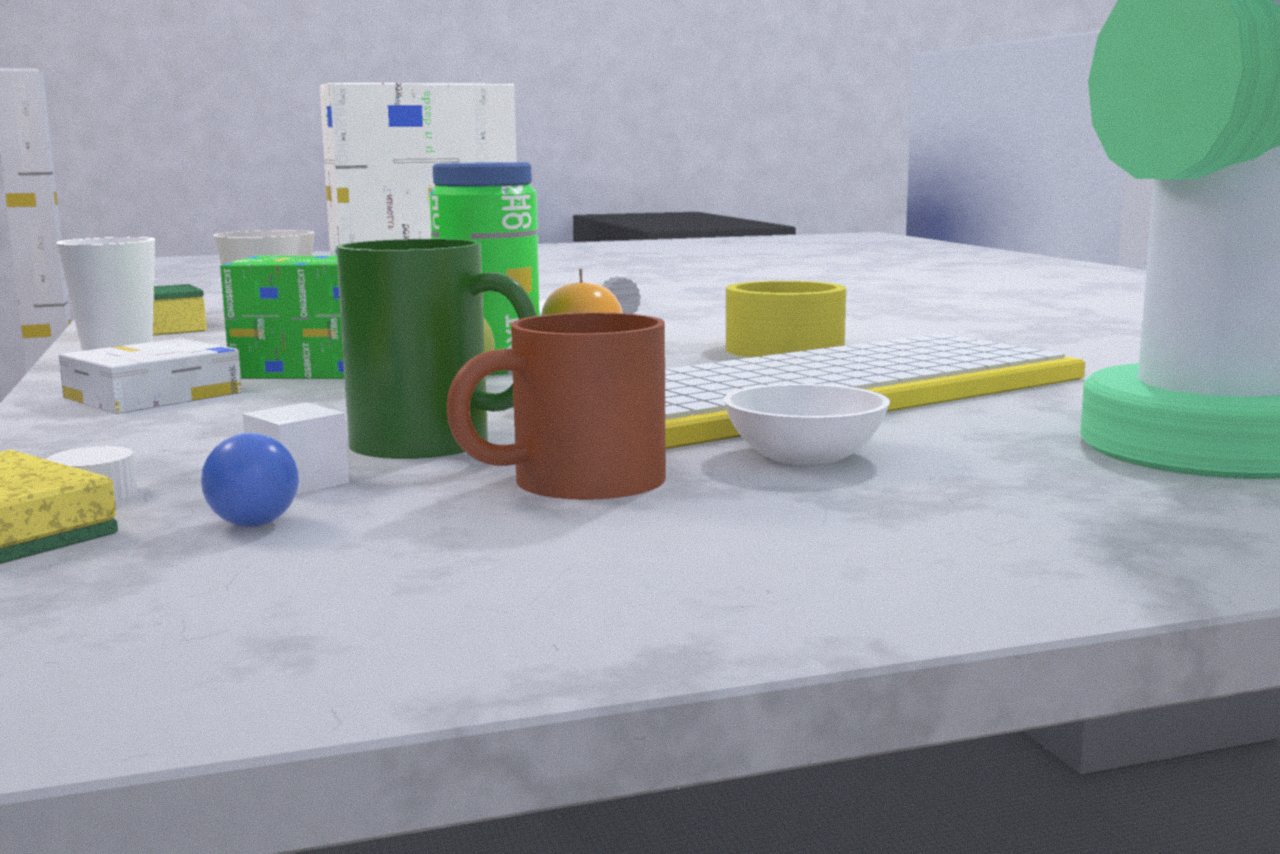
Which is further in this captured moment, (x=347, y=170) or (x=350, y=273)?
(x=347, y=170)

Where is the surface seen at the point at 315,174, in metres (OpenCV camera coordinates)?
(-0.927, -0.721, 3.622)

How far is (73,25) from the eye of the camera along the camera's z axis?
133.18 inches

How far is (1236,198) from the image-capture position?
0.59 m

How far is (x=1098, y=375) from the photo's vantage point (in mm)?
670

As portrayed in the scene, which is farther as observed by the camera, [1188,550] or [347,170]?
[347,170]

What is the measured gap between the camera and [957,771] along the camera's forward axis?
2.23m

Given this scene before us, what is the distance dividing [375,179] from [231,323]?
0.31 metres

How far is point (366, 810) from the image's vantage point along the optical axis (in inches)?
13.76

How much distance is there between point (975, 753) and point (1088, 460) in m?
1.80

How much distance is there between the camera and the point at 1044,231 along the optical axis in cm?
219.2

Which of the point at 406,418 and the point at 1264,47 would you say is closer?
the point at 1264,47

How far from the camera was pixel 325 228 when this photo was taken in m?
3.66

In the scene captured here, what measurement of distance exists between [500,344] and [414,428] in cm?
22.9

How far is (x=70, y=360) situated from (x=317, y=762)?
54.4cm

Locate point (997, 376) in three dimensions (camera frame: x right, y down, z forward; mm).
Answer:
(224, -32, 795)

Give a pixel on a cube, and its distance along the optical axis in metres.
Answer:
(307,441), 0.589 metres

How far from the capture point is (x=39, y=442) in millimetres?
695

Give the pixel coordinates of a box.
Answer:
(149, 374)
